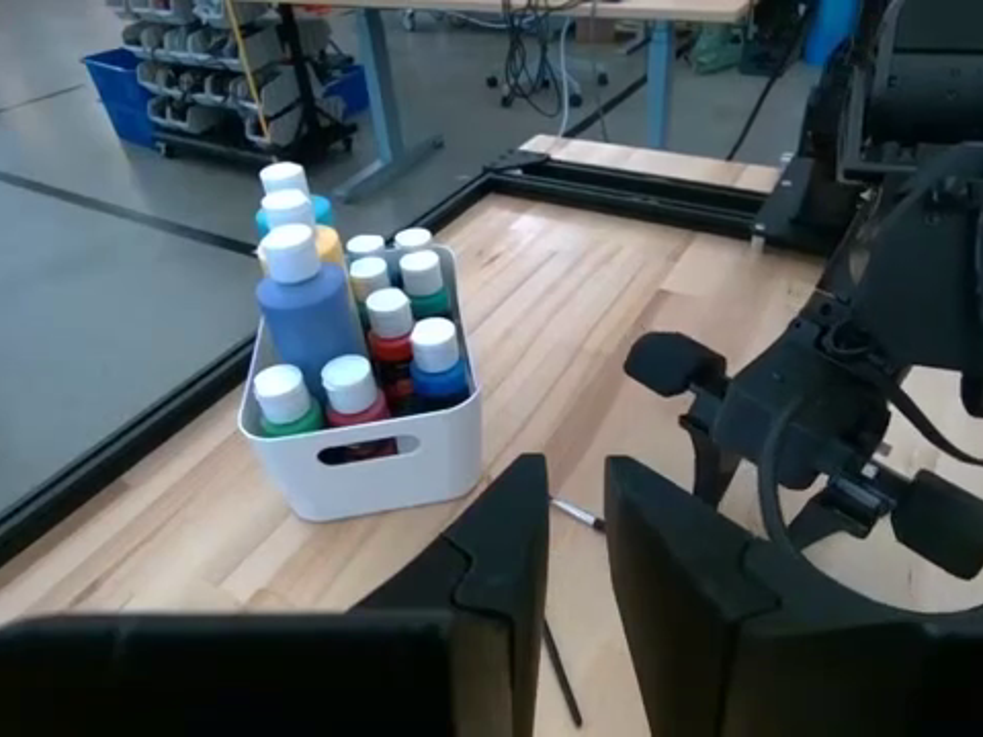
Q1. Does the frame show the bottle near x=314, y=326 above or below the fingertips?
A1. above

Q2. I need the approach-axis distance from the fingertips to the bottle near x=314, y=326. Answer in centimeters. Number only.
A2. 25.3

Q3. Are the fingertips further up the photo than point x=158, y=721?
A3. yes

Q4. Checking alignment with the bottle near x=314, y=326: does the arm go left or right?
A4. left

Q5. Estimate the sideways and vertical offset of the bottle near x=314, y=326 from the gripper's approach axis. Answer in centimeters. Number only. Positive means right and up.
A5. (-12.2, -4.4)

